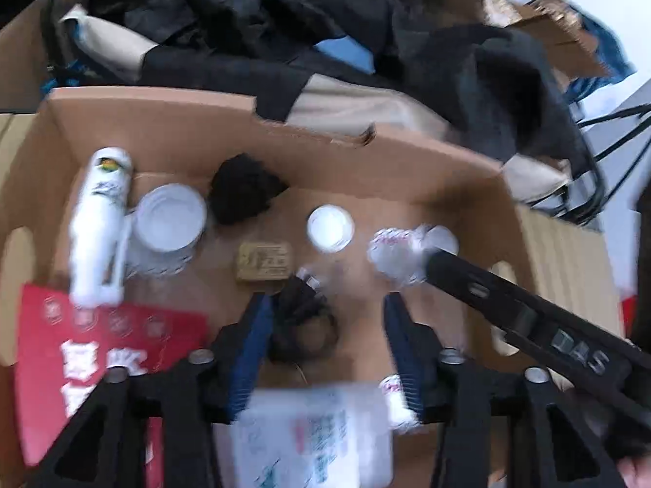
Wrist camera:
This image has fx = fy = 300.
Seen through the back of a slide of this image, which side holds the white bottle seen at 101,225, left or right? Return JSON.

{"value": "right"}

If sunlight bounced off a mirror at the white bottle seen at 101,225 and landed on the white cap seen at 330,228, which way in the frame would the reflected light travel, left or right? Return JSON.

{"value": "right"}

